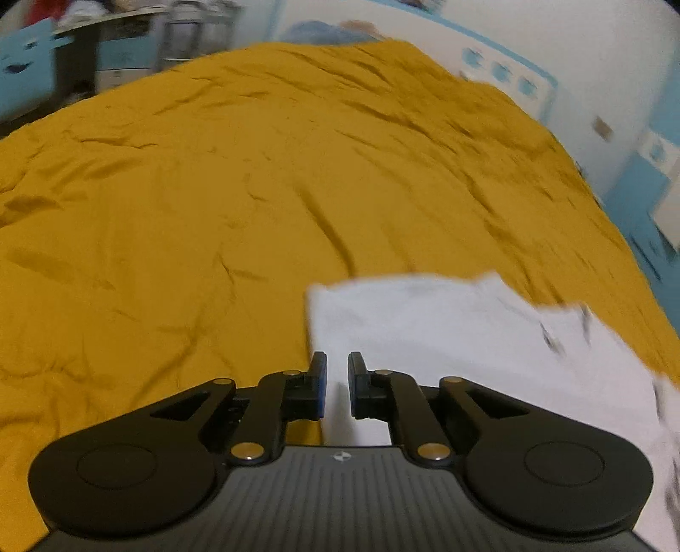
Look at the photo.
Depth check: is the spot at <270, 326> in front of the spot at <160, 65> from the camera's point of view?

yes

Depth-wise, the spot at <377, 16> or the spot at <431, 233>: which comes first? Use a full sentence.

In the depth comparison of the spot at <377, 16> and the spot at <431, 233>, the closer one is the spot at <431, 233>.

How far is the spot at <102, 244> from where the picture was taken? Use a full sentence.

The distance between the lens and the spot at <102, 244> is 20.9 cm.

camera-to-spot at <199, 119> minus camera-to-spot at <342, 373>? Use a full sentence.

The extra depth of the spot at <199, 119> over the spot at <342, 373> is 24.6 cm.

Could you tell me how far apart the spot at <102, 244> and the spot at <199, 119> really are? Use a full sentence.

Between the spot at <102, 244> and the spot at <199, 119>, the distance is 33.3 cm.

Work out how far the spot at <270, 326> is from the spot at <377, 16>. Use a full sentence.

The distance separating the spot at <270, 326> and the spot at <377, 16> is roughly 161.0 cm.

